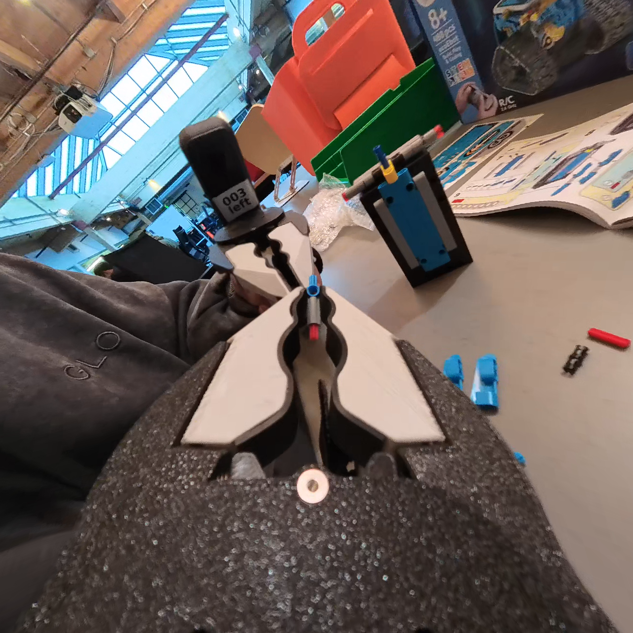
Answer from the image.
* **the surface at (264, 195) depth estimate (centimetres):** 300
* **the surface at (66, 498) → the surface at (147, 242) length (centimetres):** 141
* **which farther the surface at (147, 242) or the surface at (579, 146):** surface at (147, 242)
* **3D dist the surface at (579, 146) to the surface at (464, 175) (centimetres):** 13
